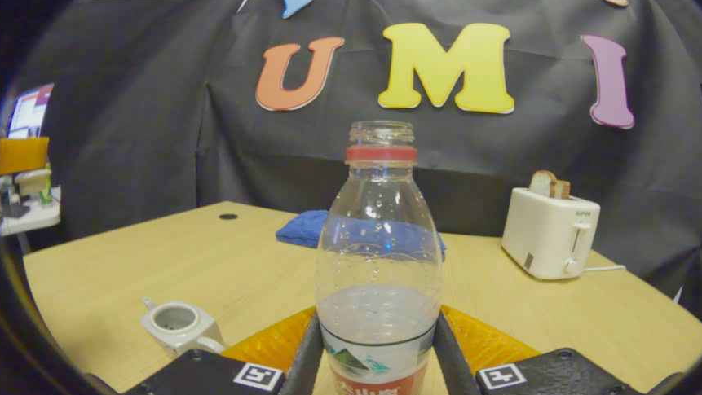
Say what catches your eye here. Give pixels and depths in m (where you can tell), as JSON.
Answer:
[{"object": "table", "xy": [183, 259], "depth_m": 0.386}, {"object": "toaster", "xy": [549, 232], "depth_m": 0.338}, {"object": "blue towel", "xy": [302, 228], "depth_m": 0.542}, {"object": "water bottle", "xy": [379, 275]}, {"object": "teapot", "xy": [179, 325]}]

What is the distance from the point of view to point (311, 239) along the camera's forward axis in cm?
51.8

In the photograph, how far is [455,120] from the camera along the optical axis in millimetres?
594

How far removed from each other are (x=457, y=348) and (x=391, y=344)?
0.093 ft

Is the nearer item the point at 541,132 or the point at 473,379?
the point at 473,379

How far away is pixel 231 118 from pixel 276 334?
107.8cm

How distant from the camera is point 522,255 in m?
0.41

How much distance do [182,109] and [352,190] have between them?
1.20 metres

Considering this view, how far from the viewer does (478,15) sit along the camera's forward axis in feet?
1.71

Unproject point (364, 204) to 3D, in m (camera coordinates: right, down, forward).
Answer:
(0.005, 0.003, 0.106)

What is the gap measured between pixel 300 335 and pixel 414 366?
0.06 m

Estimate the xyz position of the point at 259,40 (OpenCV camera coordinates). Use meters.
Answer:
(-0.441, -0.798, 0.946)

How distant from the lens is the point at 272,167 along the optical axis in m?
0.87

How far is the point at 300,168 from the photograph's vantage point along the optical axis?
0.81 metres

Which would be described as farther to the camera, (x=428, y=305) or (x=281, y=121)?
(x=281, y=121)

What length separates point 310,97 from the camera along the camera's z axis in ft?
2.62

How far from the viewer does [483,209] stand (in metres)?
0.60

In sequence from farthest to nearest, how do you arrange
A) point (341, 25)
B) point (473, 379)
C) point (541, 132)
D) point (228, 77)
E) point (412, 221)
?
point (228, 77)
point (341, 25)
point (541, 132)
point (412, 221)
point (473, 379)
